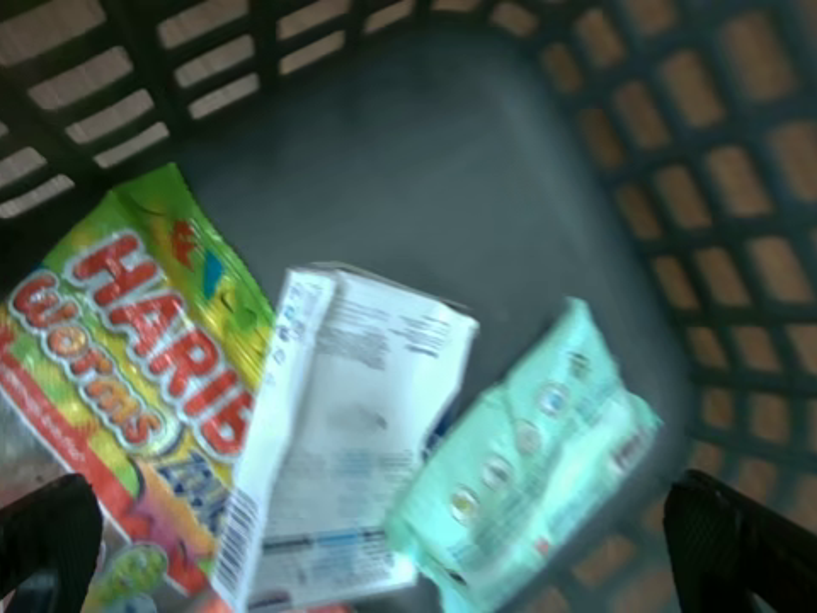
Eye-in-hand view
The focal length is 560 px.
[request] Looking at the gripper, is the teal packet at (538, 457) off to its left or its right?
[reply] Pretty sure it's right.
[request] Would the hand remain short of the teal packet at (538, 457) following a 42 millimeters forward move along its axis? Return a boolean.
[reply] true
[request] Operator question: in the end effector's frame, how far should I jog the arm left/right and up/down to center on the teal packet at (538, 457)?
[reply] Move 59 millimeters to the right and 72 millimeters down.
